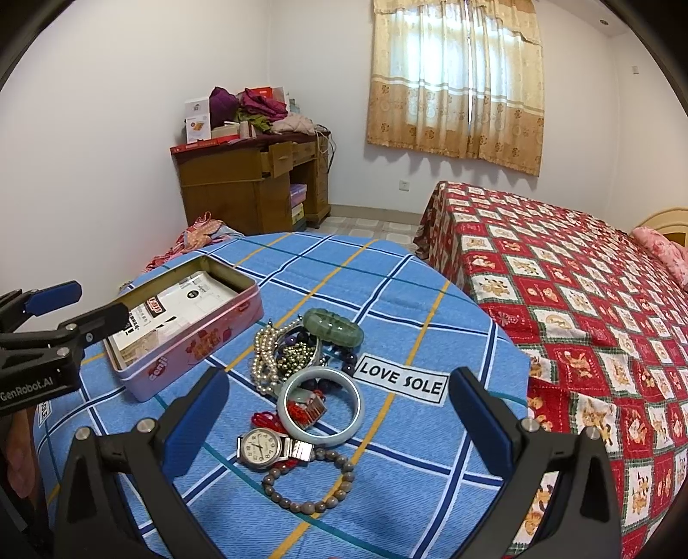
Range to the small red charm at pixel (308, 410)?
20.4 cm
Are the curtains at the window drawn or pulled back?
The curtains are drawn across the window, with daylight showing through them.
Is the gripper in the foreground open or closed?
The gripper is open, with its two jaws spread wide apart.
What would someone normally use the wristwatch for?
It is normally worn on the wrist to tell the time.
